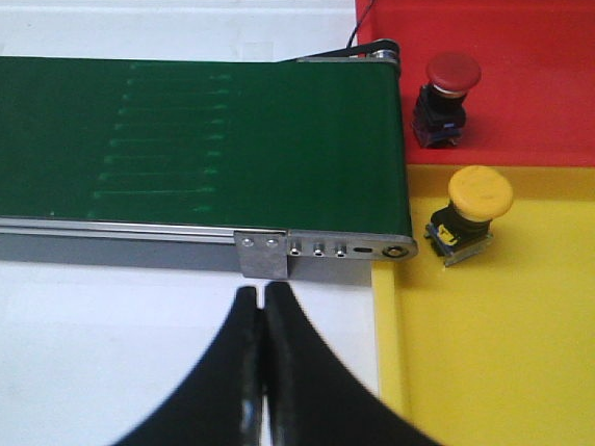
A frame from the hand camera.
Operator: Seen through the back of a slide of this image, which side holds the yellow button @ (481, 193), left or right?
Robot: Left.
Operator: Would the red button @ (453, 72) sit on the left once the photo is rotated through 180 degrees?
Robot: Yes.
